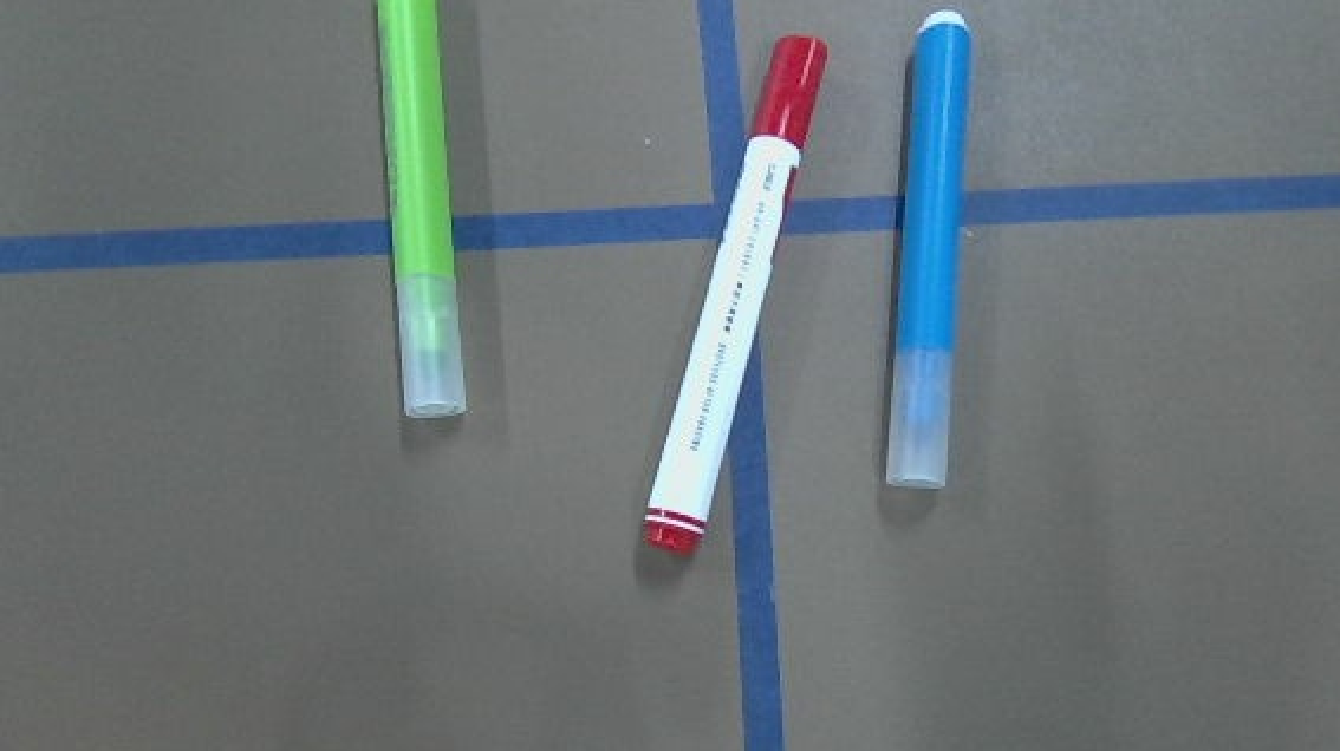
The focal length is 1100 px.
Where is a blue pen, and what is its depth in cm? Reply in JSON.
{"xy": [941, 48], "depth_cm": 29.9}
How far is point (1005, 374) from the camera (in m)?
0.30
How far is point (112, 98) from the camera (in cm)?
30.4
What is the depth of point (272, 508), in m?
0.28
